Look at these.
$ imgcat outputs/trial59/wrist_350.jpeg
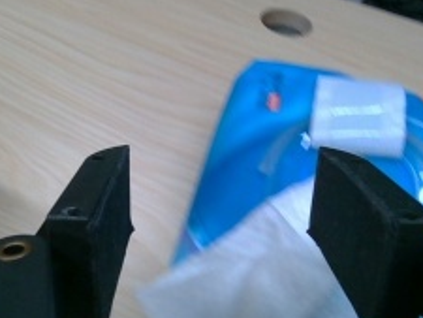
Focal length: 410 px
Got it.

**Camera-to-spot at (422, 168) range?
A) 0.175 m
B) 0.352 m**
A)

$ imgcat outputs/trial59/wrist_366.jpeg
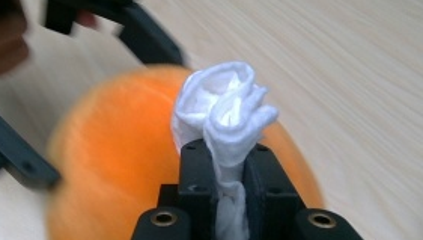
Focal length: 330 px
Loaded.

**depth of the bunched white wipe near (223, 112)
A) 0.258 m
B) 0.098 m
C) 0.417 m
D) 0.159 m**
B)

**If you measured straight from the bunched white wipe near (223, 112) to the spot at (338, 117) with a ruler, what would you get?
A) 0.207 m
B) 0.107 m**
A)

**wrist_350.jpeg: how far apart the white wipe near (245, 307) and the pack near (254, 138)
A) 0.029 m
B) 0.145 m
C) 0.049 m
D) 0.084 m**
D)

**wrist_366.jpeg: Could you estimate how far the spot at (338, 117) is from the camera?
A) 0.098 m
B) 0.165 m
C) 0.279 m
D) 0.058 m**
C)

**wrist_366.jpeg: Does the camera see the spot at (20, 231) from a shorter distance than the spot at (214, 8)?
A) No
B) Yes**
B)

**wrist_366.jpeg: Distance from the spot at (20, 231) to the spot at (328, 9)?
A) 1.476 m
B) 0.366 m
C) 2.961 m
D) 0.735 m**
B)

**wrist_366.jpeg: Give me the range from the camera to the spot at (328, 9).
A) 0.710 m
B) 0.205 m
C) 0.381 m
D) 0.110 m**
C)

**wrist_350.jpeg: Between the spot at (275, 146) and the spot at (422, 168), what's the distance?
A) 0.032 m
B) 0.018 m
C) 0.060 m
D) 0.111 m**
C)

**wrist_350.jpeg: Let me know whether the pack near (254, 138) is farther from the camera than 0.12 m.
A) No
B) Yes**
B)

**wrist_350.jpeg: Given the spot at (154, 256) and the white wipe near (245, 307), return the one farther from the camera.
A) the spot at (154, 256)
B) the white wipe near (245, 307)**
A)

